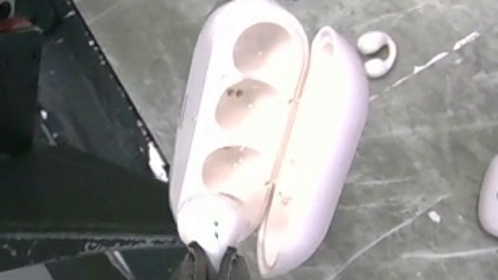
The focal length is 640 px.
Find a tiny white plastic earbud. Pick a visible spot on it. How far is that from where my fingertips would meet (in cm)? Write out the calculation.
Where the fingertips would meet: pixel (213, 266), depth: about 14.9 cm
Tiny white plastic earbud: pixel (378, 51), depth: about 39.6 cm
Ahead = object depth - fingertip depth = 39.6 - 14.9 = 24.7 cm
Right of the fingertips: about 9.3 cm
Down from the fingertips: about -10.2 cm
Straight-line distance = sqrt(ahead^2 + right^2 + down^2) = sqrt(24.7^2 + 9.3^2 + (-10.2)^2) = 28.3 cm
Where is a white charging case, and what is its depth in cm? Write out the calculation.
Pixel: (277, 105)
Edges: (182, 110), (350, 163)
Apparent size = sqrt((350 - 182)^2 + (163 - 110)^2) = 176 px
Actual size: about 4.4 cm
Distance from the camera = focal length * actual size / apparent size = 640 * 4.4 / 176 = 16.0 cm
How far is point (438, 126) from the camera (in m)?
0.397
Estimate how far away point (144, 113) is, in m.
0.438
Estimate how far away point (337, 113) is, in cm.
14.6
